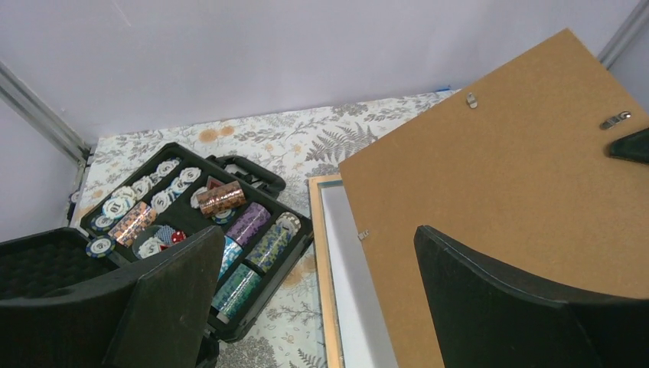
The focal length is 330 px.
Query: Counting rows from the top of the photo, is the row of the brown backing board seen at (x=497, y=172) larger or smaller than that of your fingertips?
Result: Smaller
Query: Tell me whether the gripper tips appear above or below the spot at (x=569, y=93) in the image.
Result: Below
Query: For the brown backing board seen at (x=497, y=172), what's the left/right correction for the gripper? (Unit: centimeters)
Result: Right by 17.9 centimeters
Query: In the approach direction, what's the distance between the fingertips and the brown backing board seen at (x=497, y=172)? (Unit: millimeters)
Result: About 148 millimeters
